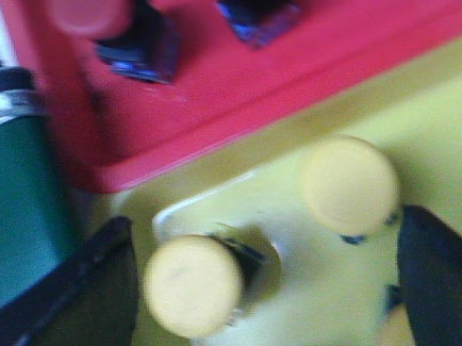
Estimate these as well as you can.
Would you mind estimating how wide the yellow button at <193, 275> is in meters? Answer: 0.039
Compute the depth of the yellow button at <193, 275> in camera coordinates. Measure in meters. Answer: 0.207
